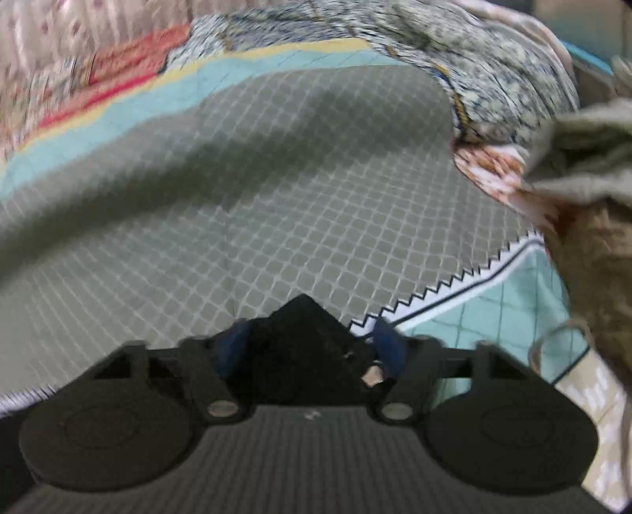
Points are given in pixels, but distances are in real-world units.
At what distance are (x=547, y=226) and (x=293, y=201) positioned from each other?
21.1cm

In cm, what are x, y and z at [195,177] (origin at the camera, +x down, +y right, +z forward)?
(-7.0, -10.6, 24.0)

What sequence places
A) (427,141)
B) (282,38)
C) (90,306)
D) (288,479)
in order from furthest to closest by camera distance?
(282,38)
(427,141)
(90,306)
(288,479)

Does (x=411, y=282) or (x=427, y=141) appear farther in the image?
(x=427, y=141)

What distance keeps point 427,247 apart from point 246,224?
0.448 ft

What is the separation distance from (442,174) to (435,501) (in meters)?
0.273

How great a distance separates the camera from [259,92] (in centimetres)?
24.1

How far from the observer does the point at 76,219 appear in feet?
0.695

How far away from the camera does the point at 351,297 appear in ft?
0.585

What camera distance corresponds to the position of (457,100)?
0.289 m

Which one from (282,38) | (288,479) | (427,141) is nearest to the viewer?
(288,479)

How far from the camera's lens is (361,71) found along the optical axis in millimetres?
265

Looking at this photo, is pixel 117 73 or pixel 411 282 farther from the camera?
pixel 117 73

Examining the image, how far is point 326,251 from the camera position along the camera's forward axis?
8.07 inches

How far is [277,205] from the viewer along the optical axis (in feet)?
0.782

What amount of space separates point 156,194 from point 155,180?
13 mm

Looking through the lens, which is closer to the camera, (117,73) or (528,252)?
(528,252)

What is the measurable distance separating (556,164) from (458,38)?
0.989 ft

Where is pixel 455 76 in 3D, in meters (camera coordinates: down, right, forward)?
(-0.231, 0.179, 0.300)

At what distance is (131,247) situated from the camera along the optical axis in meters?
0.211

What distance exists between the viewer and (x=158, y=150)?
225 mm

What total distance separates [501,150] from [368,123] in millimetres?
150

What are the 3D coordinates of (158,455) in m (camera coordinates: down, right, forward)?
(0.036, -0.028, 0.039)
